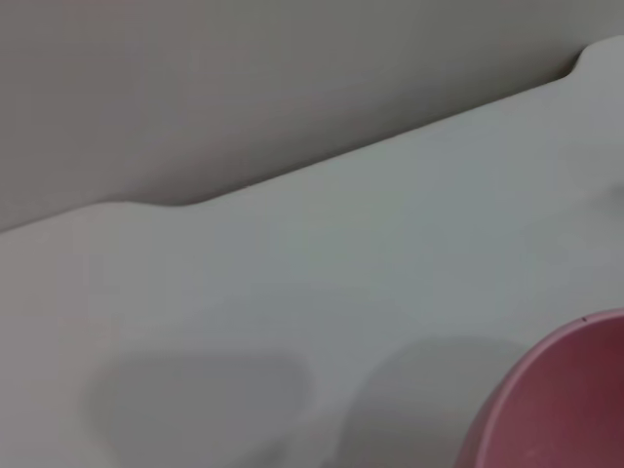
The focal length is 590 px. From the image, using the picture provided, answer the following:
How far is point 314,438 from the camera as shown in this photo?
28.0cm

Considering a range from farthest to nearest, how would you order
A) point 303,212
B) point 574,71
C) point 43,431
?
point 574,71 → point 303,212 → point 43,431

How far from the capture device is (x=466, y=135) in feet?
1.358

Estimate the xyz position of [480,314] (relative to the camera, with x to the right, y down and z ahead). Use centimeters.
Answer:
(9.6, 4.3, 32.8)

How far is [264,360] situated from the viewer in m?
0.301

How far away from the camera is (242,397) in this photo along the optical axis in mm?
289

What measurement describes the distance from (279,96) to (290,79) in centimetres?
1.2

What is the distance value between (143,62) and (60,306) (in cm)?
13.1

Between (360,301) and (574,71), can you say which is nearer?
(360,301)

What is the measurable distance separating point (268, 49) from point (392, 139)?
119 mm

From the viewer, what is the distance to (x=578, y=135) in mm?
423

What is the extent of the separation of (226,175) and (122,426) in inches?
6.81

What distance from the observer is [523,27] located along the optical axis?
0.426 m

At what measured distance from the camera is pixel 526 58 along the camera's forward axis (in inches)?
18.05

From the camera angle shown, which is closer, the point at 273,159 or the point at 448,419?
the point at 448,419

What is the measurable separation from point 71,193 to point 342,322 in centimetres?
16.9

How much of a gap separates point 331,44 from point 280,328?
0.544ft

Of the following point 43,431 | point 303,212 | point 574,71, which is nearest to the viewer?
point 43,431

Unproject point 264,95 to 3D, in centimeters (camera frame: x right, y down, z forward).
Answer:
(-2.4, -8.4, 35.0)

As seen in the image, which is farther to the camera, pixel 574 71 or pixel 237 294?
pixel 574 71

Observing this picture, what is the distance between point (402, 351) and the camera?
310 mm

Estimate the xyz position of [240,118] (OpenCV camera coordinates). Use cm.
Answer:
(-3.9, -7.1, 35.5)

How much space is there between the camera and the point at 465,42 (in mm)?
407
